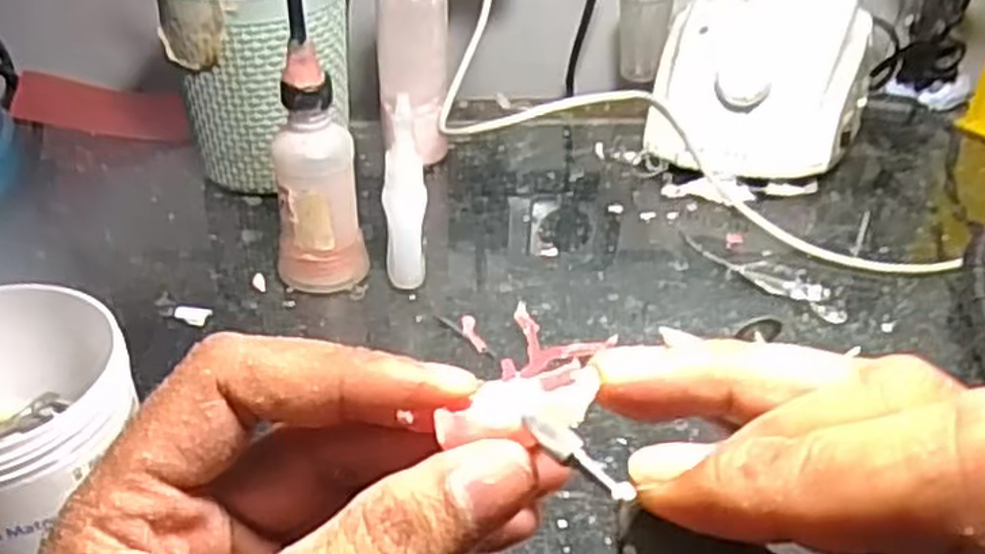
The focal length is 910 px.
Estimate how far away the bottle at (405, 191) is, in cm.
41.1
